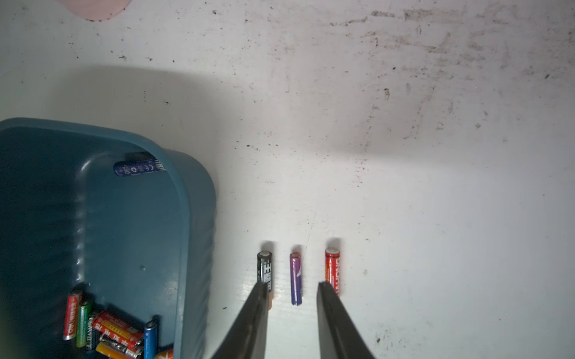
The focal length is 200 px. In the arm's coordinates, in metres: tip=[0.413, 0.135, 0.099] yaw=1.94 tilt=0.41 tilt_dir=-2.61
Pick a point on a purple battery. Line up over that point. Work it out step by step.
Purple battery: at (294, 257)
Going straight down, the gripper lands at: (296, 230)
Gap right in the image ≈ 0.000 m
Gap up in the image ≈ -0.020 m
Image right, in the arm's axes = (cos(yaw), sin(yaw)) = (cos(1.94), sin(1.94)) = (-0.361, 0.933)
Image up, in the arm's axes = (-sin(yaw), cos(yaw)) = (-0.933, -0.361)
Move = gap right × image right + gap up × image up = 0.000 × (-0.361, 0.933) + (-0.020) × (-0.933, -0.361) = (0.019, 0.007) m
Goal = tip + move = (0.413, 0.135) + (0.019, 0.007) = (0.432, 0.142) m
Length of the move = √(0.019² + 0.007²) = 0.02025 m
Lined up before moving (within 0.02 m)? 0.02025 ≥ 0.02, so no
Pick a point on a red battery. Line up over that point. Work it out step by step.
Red battery: at (75, 297)
Going straight down, the gripper lands at: (296, 230)
Gap right in the image ≈ -0.217 m
Gap up in the image ≈ -0.066 m
Image right, in the arm's axes = (cos(yaw), sin(yaw)) = (cos(1.94), sin(1.94)) = (-0.361, 0.933)
Image up, in the arm's axes = (-sin(yaw), cos(yaw)) = (-0.933, -0.361)
Move = gap right × image right + gap up × image up = -0.217 × (-0.361, 0.933) + (-0.066) × (-0.933, -0.361) = (0.140, -0.179) m
Goal = tip + move = (0.413, 0.135) + (0.140, -0.179) = (0.553, -0.044) m
Length of the move = √(0.140² + (-0.179)²) = 0.227 m
Lined up before moving (within 0.02 m)? 0.227 ≥ 0.02, so no
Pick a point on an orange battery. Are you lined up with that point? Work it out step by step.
Orange battery: at (102, 348)
Going straight down, the gripper lands at: (296, 230)
Gap right in the image ≈ -0.190 m
Gap up in the image ≈ -0.113 m
Image right, in the arm's axes = (cos(yaw), sin(yaw)) = (cos(1.94), sin(1.94)) = (-0.361, 0.933)
Image up, in the arm's axes = (-sin(yaw), cos(yaw)) = (-0.933, -0.361)
Move = gap right × image right + gap up × image up = -0.190 × (-0.361, 0.933) + (-0.113) × (-0.933, -0.361) = (0.174, -0.136) m
Goal = tip + move = (0.413, 0.135) + (0.174, -0.136) = (0.587, -0.001) m
Length of the move = √(0.174² + (-0.136)²) = 0.221 m
Lined up (within 0.02 m)? 0.221 ≥ 0.02, so no
